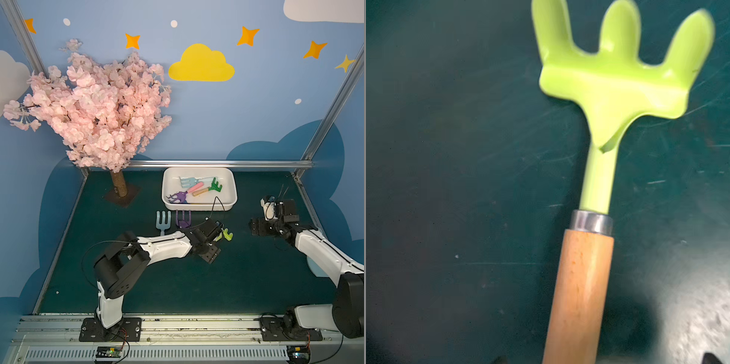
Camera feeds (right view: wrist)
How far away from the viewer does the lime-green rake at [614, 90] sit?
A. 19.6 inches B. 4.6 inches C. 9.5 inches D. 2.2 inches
B
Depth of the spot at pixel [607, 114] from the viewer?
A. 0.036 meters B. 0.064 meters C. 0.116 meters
C
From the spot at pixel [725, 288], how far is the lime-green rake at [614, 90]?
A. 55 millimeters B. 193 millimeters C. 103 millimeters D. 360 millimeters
C
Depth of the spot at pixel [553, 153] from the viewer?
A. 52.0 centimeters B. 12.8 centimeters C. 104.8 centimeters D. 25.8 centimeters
B
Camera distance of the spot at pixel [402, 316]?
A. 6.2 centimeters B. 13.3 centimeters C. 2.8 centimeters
B
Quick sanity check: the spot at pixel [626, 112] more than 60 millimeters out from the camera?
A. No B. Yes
B
